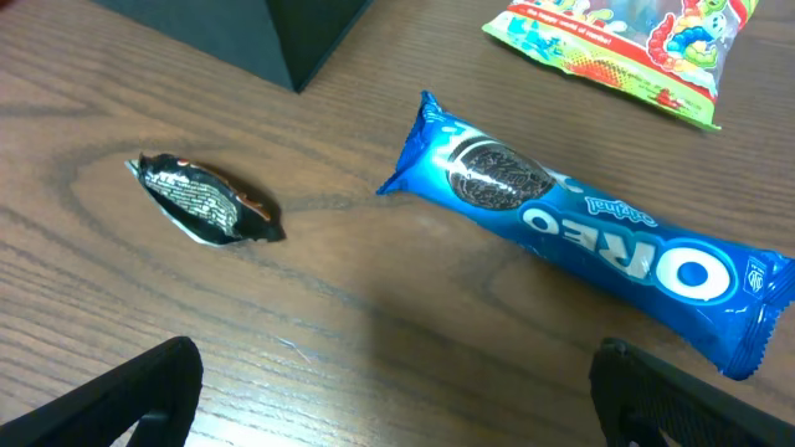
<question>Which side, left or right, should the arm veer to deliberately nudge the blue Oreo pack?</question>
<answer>right</answer>
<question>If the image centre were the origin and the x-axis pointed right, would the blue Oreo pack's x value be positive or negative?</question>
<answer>positive</answer>
